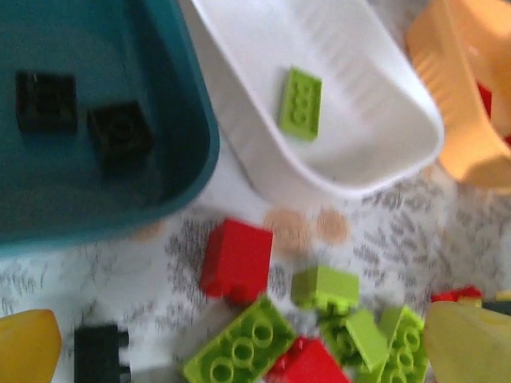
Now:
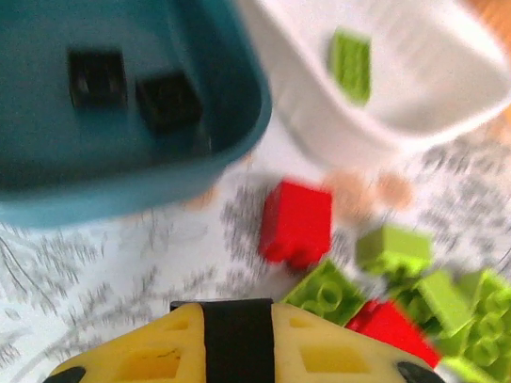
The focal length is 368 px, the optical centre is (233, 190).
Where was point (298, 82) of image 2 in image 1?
[249, 123]
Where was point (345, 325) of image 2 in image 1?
[275, 360]
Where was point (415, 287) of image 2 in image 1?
[342, 325]
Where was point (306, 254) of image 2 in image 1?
[244, 291]
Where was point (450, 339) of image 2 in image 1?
[368, 373]
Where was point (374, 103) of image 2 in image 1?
[320, 139]
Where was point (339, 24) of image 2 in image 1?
[293, 62]
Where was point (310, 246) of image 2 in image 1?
[248, 284]
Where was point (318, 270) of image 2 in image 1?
[254, 308]
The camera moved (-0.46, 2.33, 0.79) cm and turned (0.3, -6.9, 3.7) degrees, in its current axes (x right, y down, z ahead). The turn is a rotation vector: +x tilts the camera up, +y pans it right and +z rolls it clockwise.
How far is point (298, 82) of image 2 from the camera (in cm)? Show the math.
Match in image 1: (249, 123)
Lens distortion: small
With the camera's turn undone = (249, 123) rotated by (-0.3, 6.9, -3.7) degrees = (289, 122)
Disparity in y = 122 - 82 = 40 px
Pixels from centre = 122 - 190 = -68 px
Depth = (focal length × move down - pixels from centre × move ahead) / disparity = (368 × 2.33 - (-68) × 0.79) / 40 = (857.44 - (-53.72)) / 40 = 911.16 / 40 = 22.8 cm
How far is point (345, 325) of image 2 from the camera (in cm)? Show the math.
Match in image 1: (275, 360)
Lens distortion: small
With the camera's turn undone = (275, 360) rotated by (-0.3, 6.9, -3.7) degrees = (332, 362)
Disparity in y = 362 - 325 = 37 px
Pixels from centre = 362 - 190 = 172 px
Depth = (focal length × move down - pixels from centre × move ahead) / disparity = (368 × 2.33 - 172 × 0.79) / 37 = (857.44 - 135.88) / 37 = 721.56 / 37 = 19.5 cm
